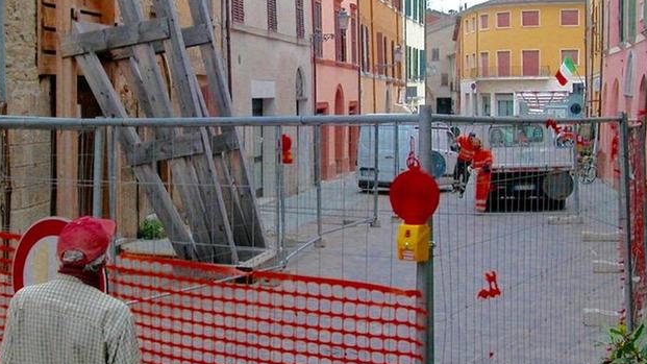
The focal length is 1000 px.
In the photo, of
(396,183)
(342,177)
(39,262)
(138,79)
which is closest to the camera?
(396,183)

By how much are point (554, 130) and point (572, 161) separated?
37 centimetres

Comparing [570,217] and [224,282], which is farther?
[570,217]

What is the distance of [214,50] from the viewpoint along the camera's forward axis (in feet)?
40.1

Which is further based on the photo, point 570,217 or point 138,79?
point 138,79

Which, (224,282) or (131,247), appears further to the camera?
(131,247)

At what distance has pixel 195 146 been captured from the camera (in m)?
10.7

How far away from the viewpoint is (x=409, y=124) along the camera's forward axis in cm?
432

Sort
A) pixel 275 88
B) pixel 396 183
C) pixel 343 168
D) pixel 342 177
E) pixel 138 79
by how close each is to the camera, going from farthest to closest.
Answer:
pixel 275 88, pixel 138 79, pixel 343 168, pixel 342 177, pixel 396 183

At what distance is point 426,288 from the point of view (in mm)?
3829

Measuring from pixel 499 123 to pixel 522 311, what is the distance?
1156 millimetres

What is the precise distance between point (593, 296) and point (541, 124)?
1493 mm

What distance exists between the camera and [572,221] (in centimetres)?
600

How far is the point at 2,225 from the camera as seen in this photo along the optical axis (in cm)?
967

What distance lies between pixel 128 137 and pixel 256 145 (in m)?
1.87

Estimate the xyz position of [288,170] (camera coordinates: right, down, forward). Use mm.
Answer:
(-333, -107, 9310)

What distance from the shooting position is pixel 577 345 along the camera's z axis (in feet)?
21.8

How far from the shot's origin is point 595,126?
7.35 metres

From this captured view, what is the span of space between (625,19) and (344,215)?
898 inches

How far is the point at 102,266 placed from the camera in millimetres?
3660

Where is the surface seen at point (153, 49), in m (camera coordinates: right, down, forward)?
(-2.01, -1.57, 11.66)

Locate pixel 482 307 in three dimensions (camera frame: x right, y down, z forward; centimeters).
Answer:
(80, 63, 514)

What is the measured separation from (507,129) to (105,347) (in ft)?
9.72
